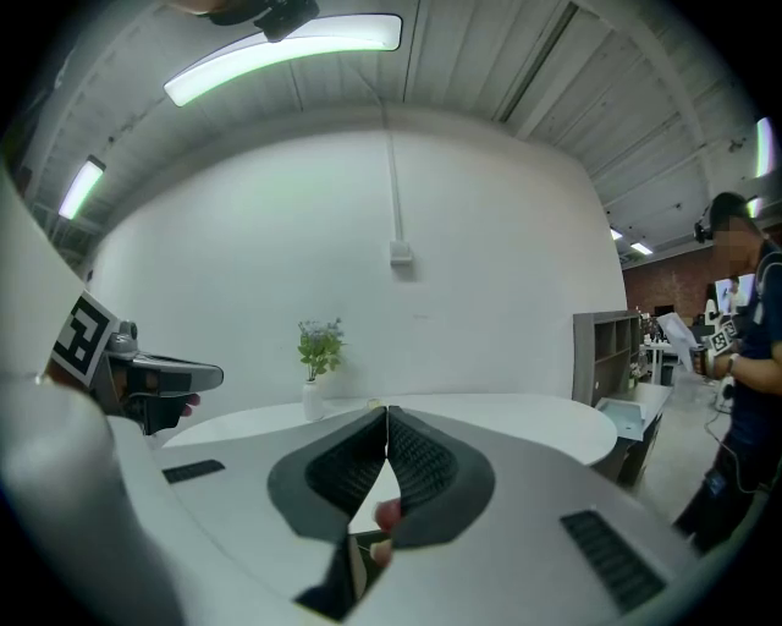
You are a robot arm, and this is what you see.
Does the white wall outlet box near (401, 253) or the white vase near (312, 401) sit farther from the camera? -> white wall outlet box
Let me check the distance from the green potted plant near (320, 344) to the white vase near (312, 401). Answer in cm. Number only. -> 17.6
